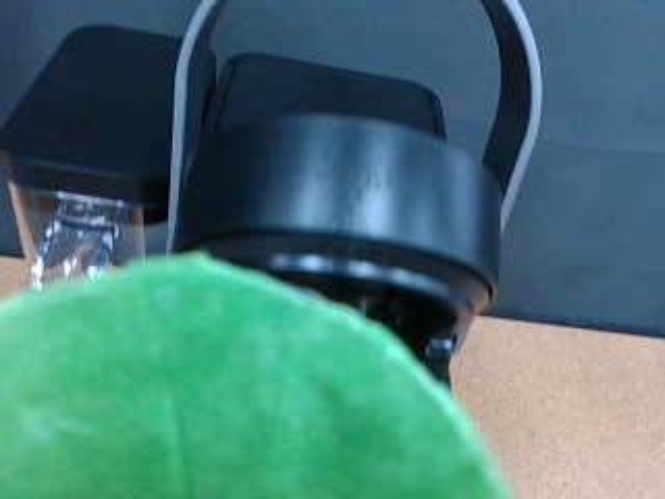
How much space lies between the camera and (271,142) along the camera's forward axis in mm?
173

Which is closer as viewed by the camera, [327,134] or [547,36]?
[327,134]

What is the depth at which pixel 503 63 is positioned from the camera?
224 mm

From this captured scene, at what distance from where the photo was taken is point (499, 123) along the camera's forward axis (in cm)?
23.3

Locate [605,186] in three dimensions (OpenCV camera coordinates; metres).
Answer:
(0.245, -0.059, 0.597)

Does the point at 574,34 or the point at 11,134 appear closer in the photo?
the point at 11,134

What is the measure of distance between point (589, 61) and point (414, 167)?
1.361 ft

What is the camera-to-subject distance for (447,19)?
1.628ft

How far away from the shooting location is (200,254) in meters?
0.183

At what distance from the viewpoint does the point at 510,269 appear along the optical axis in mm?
651

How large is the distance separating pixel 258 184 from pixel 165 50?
0.646 ft

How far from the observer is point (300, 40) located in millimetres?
484

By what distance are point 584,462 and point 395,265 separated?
0.483 meters

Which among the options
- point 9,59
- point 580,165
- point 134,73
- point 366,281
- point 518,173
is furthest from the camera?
point 580,165

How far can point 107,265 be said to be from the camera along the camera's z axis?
27.4cm

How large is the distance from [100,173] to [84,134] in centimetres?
2.6

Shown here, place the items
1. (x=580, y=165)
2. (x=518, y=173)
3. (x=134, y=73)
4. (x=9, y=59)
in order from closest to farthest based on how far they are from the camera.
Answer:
(x=518, y=173) < (x=134, y=73) < (x=9, y=59) < (x=580, y=165)

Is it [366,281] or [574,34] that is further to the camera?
[574,34]

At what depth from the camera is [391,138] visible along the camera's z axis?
6.76 inches

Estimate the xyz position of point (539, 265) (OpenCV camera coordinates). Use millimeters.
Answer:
(200, 16, 651)

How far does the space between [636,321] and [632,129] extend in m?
0.249

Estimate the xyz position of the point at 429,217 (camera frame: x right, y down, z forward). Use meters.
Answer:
(0.023, -0.008, 0.170)

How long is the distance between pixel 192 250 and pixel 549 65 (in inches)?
16.70
